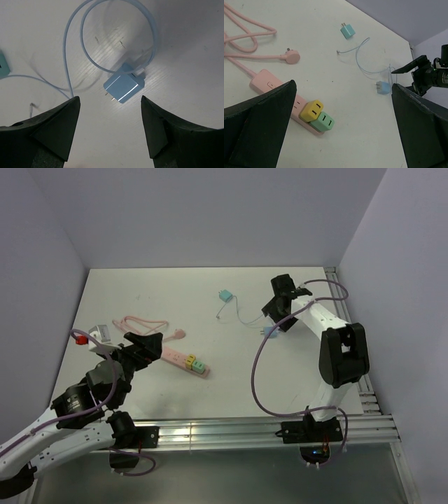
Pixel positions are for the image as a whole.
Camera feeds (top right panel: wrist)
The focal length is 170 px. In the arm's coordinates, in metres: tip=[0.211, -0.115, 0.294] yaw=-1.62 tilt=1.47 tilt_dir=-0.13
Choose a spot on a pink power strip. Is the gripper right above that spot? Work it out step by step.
Pink power strip: pixel (265, 80)
Going straight down, the gripper lands at: (254, 130)
Offset right in the image ≈ -0.014 m, ignoring height (the point only appears right of the landing spot because of the viewpoint)
Offset up in the image ≈ 0.095 m
Image right, in the arm's axes = (cos(yaw), sin(yaw)) = (cos(-1.62), sin(-1.62)) = (-0.049, -0.999)
Image up, in the arm's axes = (-sin(yaw), cos(yaw)) = (0.999, -0.049)
Move = offset right * image right + offset up * image up = -0.014 * (-0.049, -0.999) + 0.095 * (0.999, -0.049) = (0.096, 0.009) m
New position = tip + move = (0.211, -0.115) + (0.096, 0.009) = (0.307, -0.106) m
Length of the move = sqrt(0.096^2 + 0.009^2) = 0.096 m
Lined up (within 0.02 m)? 0.096 >= 0.02, so no
